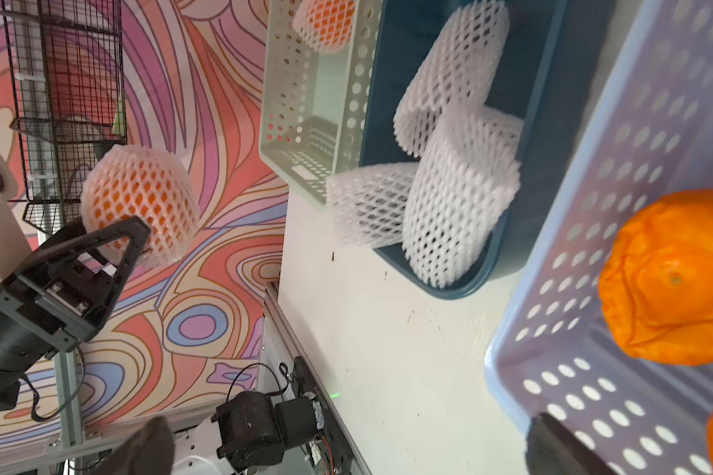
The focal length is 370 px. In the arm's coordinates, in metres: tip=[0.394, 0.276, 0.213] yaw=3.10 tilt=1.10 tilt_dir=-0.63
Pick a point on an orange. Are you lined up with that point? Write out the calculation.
Orange: at (712, 269)
Spot straight below the gripper: (626, 354)
Offset right in the picture ~ 0.031 m
Offset up in the picture ~ 0.038 m
Picture right, in the arm's axes = (cos(yaw), sin(yaw)) = (cos(3.10), sin(3.10)) = (-0.999, 0.042)
Picture up, in the arm's axes = (-sin(yaw), cos(yaw)) = (-0.042, -0.999)
Move = offset right * picture right + offset up * picture up = 0.031 * (-0.999, 0.042) + 0.038 * (-0.042, -0.999) = (-0.033, -0.037) m
Target = tip + move = (0.394, 0.276) + (-0.033, -0.037) = (0.361, 0.239) m
Distance to move = sqrt((-0.033)**2 + (-0.037)**2) = 0.050 m
Lined up (within 0.02 m)? 0.050 >= 0.02, so no
